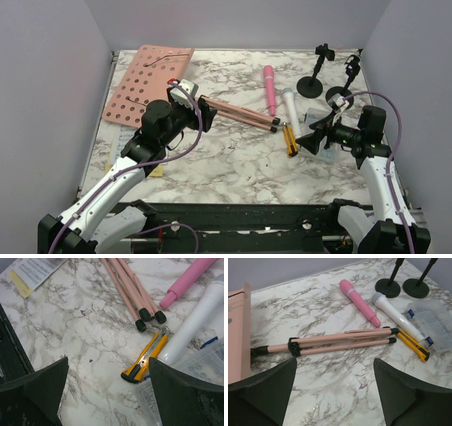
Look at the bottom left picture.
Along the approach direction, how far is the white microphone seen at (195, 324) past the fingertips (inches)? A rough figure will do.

Approx. 4 inches

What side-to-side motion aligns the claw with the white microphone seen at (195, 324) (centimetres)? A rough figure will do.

16 centimetres right

